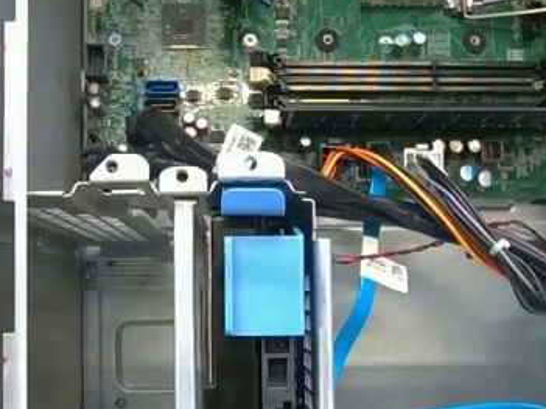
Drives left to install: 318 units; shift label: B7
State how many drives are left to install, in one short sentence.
There are 318 units left to install.

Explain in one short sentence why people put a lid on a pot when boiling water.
A lid traps heat and steam so the water boils faster.

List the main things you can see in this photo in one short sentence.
I can see a green circuit board, memory modules, a metal computer case, bundled cables and some blue plastic parts.

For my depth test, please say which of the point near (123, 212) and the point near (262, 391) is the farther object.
point near (123, 212)

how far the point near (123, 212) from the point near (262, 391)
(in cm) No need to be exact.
8

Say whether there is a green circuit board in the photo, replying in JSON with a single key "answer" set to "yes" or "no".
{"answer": "yes"}

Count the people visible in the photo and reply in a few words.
No people

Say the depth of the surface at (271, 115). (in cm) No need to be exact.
29

